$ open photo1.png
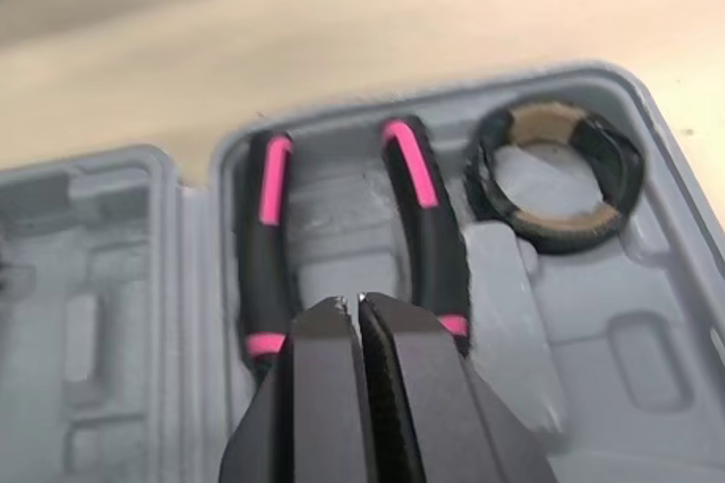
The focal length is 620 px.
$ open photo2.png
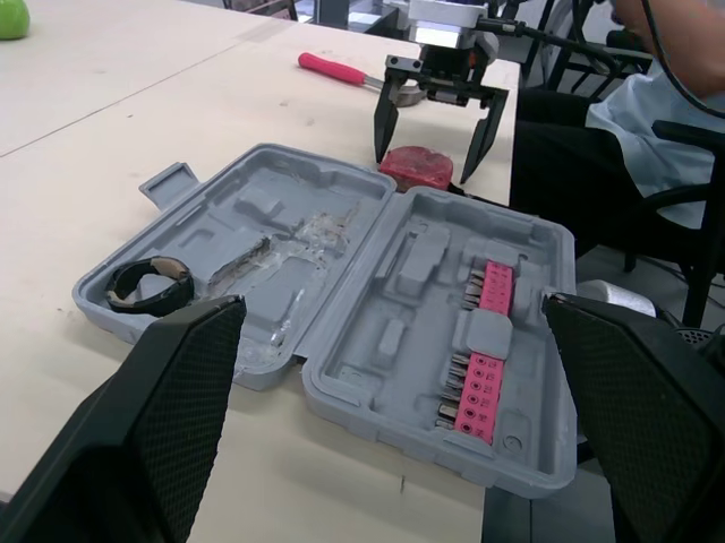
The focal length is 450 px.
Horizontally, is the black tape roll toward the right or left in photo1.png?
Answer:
Right.
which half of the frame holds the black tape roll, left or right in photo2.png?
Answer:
Left.
